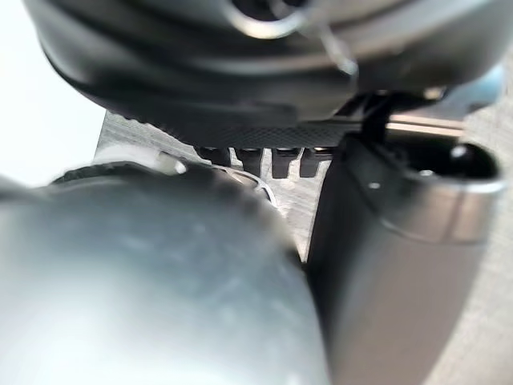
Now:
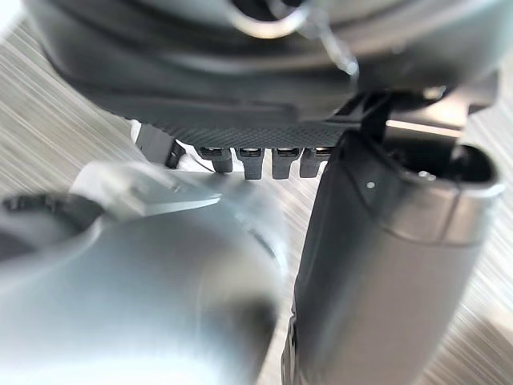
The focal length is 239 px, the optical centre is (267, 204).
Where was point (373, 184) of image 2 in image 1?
on the gripper
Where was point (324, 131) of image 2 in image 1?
on the gripper
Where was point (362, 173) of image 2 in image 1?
on the gripper
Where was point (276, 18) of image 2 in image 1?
moved
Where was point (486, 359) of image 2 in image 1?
out of view
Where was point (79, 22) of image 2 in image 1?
on the gripper
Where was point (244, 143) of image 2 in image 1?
on the gripper
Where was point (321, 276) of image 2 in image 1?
on the gripper
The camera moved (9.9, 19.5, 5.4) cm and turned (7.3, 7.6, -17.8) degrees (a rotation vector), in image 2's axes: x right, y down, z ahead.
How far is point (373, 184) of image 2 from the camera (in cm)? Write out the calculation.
In image 1: it moves with the camera, so can't triangulate
Depth ≈ 4.8 cm
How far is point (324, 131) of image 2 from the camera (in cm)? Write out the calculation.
In image 1: it moves with the camera, so can't triangulate
Depth ≈ 6.7 cm
